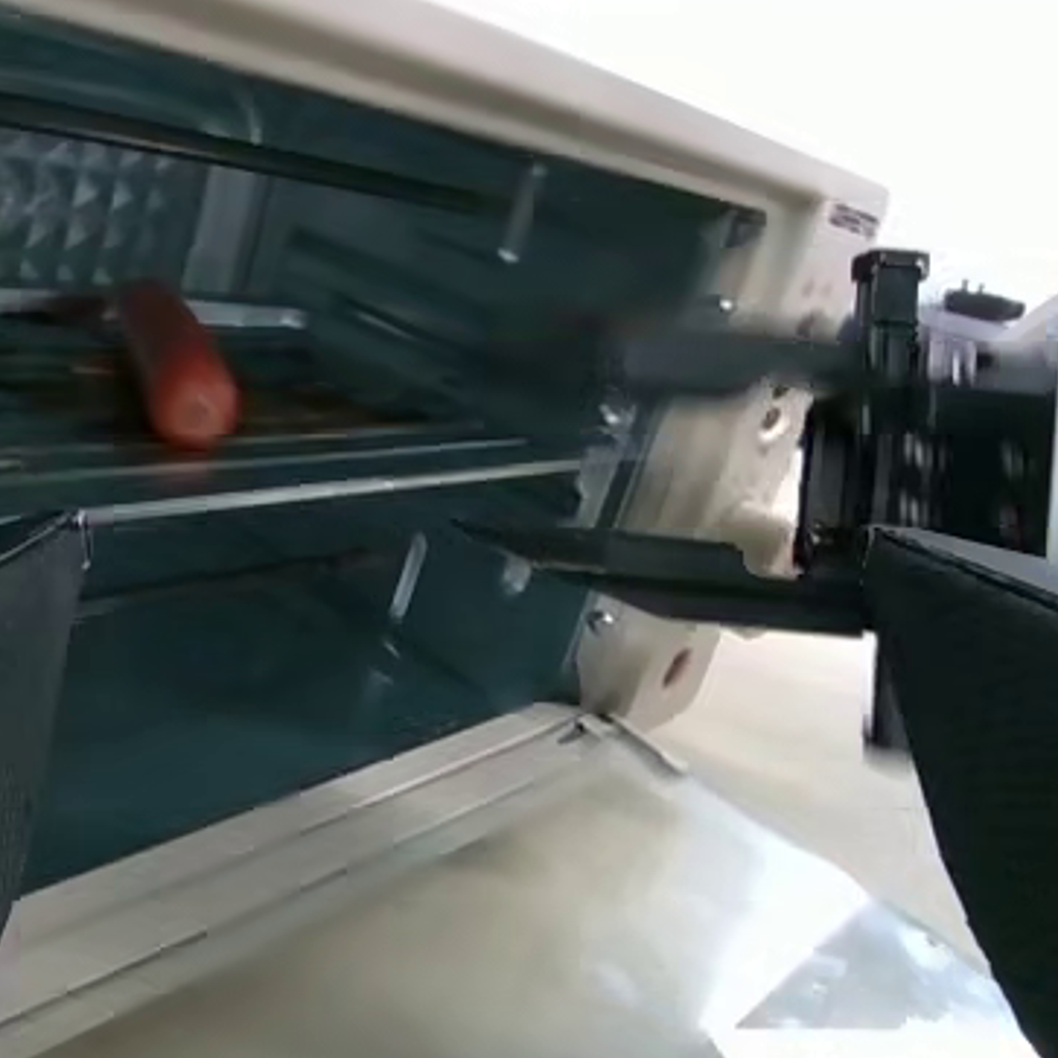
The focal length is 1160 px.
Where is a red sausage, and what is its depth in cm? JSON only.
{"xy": [190, 392], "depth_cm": 25.8}
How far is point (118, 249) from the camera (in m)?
0.404
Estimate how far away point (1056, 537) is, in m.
0.135
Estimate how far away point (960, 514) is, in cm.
18.5
